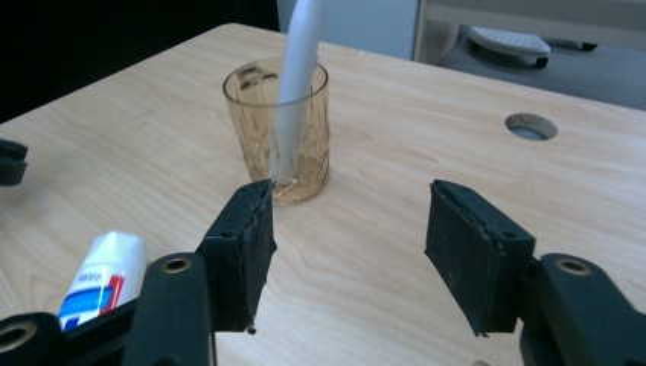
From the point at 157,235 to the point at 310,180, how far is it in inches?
5.29

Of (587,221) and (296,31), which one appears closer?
(296,31)

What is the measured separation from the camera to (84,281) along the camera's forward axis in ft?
0.67

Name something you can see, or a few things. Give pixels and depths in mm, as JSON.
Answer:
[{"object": "mug", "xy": [278, 130], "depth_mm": 231}]

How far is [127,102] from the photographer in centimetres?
44.0

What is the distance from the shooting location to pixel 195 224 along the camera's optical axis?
279 mm

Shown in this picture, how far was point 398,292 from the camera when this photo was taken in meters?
0.23

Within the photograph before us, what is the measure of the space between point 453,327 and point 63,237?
0.31m

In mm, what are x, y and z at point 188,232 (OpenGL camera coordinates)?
(-111, -41, -274)

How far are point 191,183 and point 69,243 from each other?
108 millimetres

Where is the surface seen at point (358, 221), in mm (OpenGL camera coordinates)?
(30, -32, -270)

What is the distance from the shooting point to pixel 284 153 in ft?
0.82

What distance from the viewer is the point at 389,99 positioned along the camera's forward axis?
39.9 cm

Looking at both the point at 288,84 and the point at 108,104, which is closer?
the point at 288,84

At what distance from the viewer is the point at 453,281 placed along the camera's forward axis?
8.7 centimetres

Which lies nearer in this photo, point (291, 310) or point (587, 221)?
point (291, 310)

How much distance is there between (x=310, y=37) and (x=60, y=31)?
123.7cm

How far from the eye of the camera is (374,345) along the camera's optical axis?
20.1 centimetres
